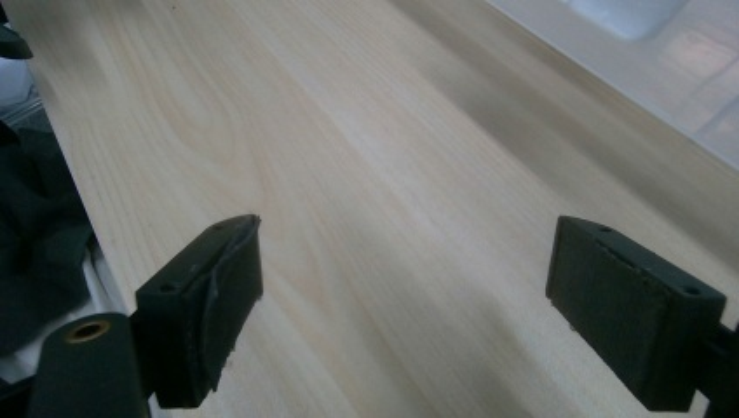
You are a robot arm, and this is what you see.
Seen from the camera, the spot at (318,272) lies at a depth of 0.141 m.
Comparing the spot at (433,302) and the spot at (424,42), the more distant object is the spot at (424,42).
The distance between the camera and the spot at (77,284) comes out to 0.227 m.
The spot at (434,291) has a depth from the camera of 0.134 m.
From the look of it, the spot at (511,249) is 0.138 m from the camera.
Measured in 3D, the distance from the spot at (433,302) to the spot at (318,272) is 0.043 m.
Seen from the camera, the spot at (342,164) lies at a depth of 0.160 m.
